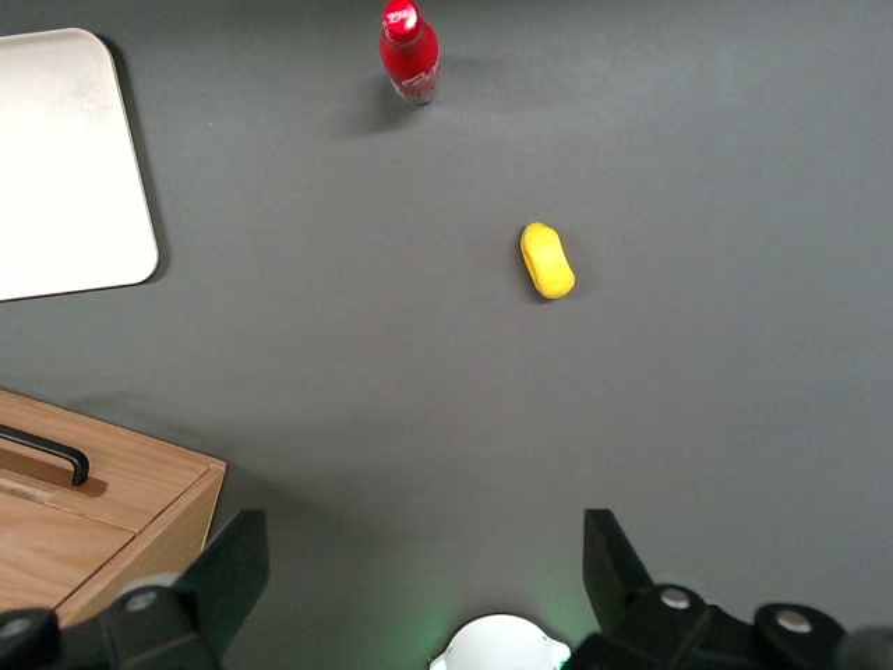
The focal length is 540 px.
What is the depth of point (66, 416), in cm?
61.9
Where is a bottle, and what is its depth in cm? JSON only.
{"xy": [409, 49], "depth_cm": 43.2}
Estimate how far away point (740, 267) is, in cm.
61.1
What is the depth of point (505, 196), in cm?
59.0
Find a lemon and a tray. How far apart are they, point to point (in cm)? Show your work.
Lemon: pixel (547, 261), depth ≈ 55.8 cm
Tray: pixel (71, 166), depth ≈ 57.6 cm
Offset across the image ≈ 52.1 cm
Depth offset = 57.6 - 55.8 = 1.8 cm
Straight-line distance = √(offset across the image² + depth offset²) = √(52.1² + 1.8²) = 52.1 cm
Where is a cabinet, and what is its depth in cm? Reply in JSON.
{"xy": [99, 517], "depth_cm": 50.0}
